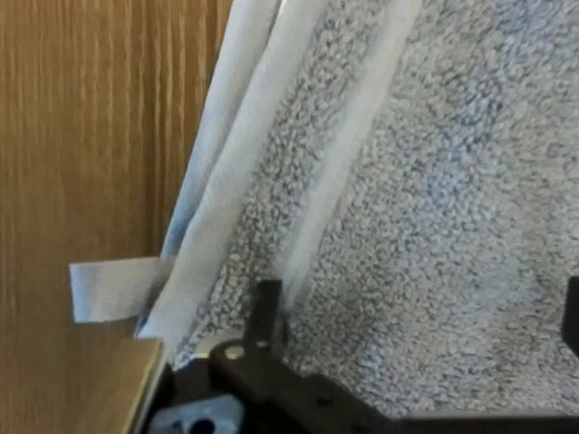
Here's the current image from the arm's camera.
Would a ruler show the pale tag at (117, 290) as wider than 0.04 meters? No
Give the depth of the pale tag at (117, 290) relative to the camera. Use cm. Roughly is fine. Approx. 16 centimeters
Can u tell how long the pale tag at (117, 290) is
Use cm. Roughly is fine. Approx. 3 centimeters
